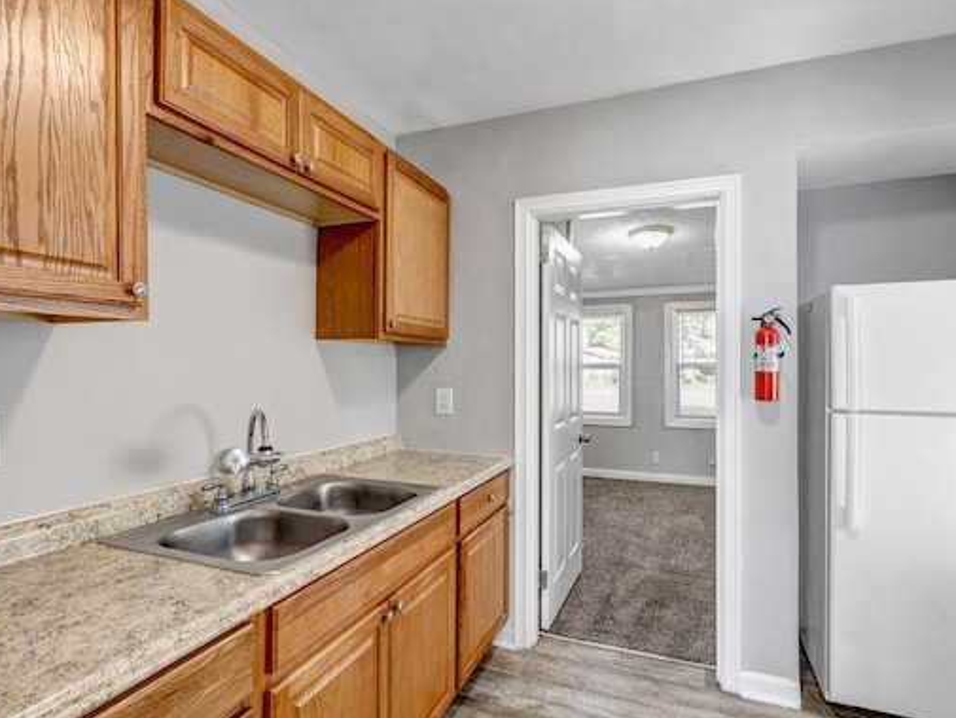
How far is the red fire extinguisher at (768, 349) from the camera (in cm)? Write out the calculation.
Edge pixels: (771, 309), (773, 402)
Real size: about 36.1 cm
Size in the image = sqrt((773 - 771)^2 + (402 - 309)^2) = 93 px
Focal length: about 520 px
Distance from the camera = focal length * real size / size in the image = 520 * 36.1 / 93 = 201.8 cm
